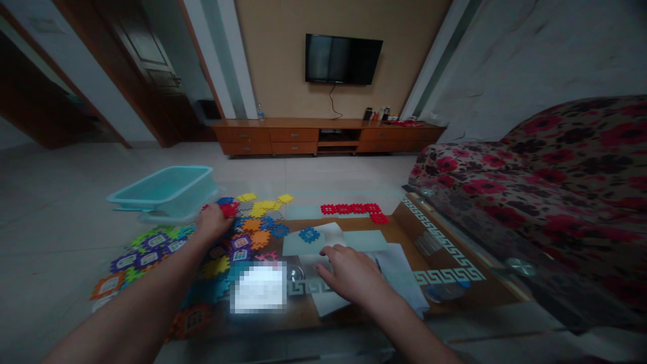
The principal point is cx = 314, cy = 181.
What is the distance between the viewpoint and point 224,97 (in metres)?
1.612

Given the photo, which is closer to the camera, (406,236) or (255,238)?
(255,238)

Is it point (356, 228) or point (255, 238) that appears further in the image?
point (356, 228)

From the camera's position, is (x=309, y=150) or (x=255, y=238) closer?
(x=255, y=238)

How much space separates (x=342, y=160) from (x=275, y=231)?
1.614m

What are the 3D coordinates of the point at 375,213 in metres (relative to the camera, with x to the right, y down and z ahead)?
(0.217, 0.152, 0.558)

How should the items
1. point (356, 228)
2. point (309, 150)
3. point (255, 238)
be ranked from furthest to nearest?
point (309, 150), point (356, 228), point (255, 238)

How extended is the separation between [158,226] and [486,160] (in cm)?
170.9

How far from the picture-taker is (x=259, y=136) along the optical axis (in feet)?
5.505

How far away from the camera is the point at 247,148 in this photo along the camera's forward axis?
1749 mm

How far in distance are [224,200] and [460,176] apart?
126.9cm

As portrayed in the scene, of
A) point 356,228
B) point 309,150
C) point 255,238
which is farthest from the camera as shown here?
point 309,150

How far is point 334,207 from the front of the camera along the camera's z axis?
579 millimetres

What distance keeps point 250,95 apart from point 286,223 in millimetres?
1838

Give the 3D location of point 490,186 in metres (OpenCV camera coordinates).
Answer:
(0.906, 0.034, 0.807)

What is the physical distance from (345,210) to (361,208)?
60mm

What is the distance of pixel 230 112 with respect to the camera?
1.747m

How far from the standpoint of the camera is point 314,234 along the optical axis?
0.475 metres

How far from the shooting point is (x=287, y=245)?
0.447 meters

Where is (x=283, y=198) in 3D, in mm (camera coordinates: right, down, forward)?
(-122, 89, 613)

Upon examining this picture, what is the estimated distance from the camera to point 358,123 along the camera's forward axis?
208.9cm

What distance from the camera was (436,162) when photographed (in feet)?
3.331

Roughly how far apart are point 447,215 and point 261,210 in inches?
46.59
